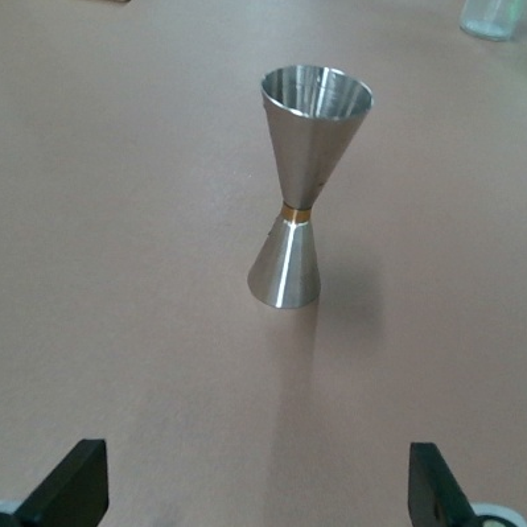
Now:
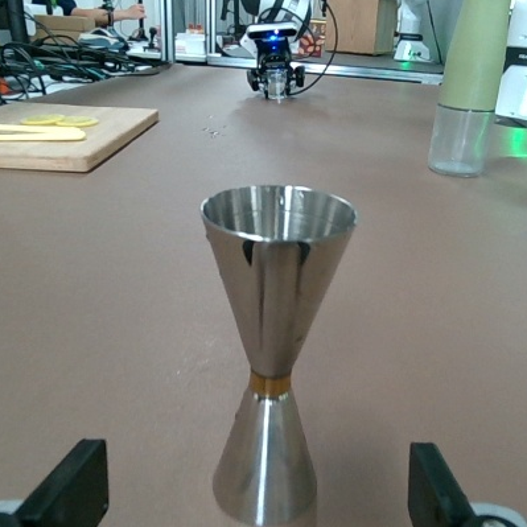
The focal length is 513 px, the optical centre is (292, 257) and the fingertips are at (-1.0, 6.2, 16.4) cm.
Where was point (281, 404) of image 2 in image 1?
[303, 229]
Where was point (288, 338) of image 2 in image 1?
[313, 183]
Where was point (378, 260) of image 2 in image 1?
[393, 120]
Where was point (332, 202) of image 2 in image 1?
[357, 86]
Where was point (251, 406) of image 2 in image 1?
[281, 228]
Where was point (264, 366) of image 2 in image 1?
[293, 201]
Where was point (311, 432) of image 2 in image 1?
[319, 253]
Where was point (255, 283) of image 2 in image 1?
[292, 143]
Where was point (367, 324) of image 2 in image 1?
[375, 175]
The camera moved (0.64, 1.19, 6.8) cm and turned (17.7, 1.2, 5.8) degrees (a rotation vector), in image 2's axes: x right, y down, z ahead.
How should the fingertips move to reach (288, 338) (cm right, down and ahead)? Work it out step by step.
Match in image 1: (313, 183)
Lens distortion: small
Without the rotation = (313, 183) rotated by (-17.7, -1.2, -5.8) degrees = (303, 341)
Parallax in x = 303 - 288 = 15 px
Pixels from centre = 303 - 292 = 11 px
Depth = (focal length * move right - pixels from centre * move ahead) / parallax = (513 * 0.64 - 11 * 6.8) / 15 = (328.32 - 74.8) / 15 = 253.52 / 15 = 16.9 cm
Right of the camera = (x - centre x) * depth / focal length = (288 - 292) * 16.9 / 513 = -0.1 cm
Down from the camera = (y - centre y) * depth / focal length = (338 - 257) * 16.9 / 513 = 2.7 cm
Offset = (right, down, depth) - fingertips = (-0.1, 2.7, 16.9) - (-1.0, 6.2, 16.4) = (0.9, -3.5, 0.5) cm
Between the fingers? no
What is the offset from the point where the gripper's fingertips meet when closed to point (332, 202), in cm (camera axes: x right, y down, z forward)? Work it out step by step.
Match in image 1: (357, 86)
Lens distortion: small
Without the rotation = (357, 86) rotated by (-17.7, -1.2, -5.8) degrees = (334, 246)
Parallax in y = 246 - 202 = 44 px
Pixels from centre = 246 - 257 = -11 px
Depth = (focal length * move down - pixels from centre * move ahead) / parallax = (513 * 1.19 - (-11) * 6.8) / 44 = (610.47 - (-74.8)) / 44 = 685.27 / 44 = 15.6 cm
Right of the camera = (x - centre x) * depth / focal length = (332 - 292) * 15.6 / 513 = 1.2 cm
Down from the camera = (y - centre y) * depth / focal length = (202 - 257) * 15.6 / 513 = -1.7 cm
Offset = (right, down, depth) - fingertips = (1.2, -1.7, 15.6) - (-1.0, 6.2, 16.4) = (2.2, -7.9, -0.8) cm
Between the fingers? no
